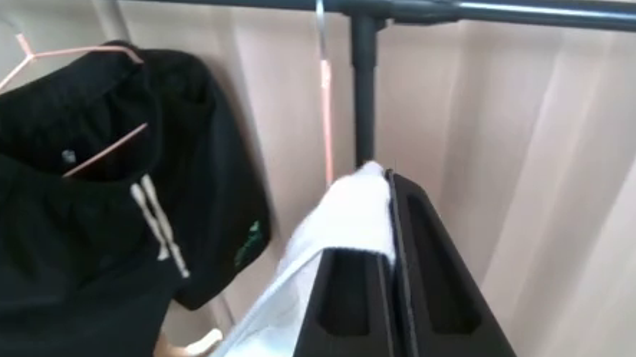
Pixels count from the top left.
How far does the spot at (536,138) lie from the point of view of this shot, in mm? Roughly 707 mm
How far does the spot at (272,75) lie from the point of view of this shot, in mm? Roughly 764 mm
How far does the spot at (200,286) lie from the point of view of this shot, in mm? Roughly 809 mm
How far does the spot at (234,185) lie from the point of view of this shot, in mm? Roughly 795 mm
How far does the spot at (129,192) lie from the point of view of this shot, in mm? Roughly 591 mm
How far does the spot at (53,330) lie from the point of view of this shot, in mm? Roughly 602 mm
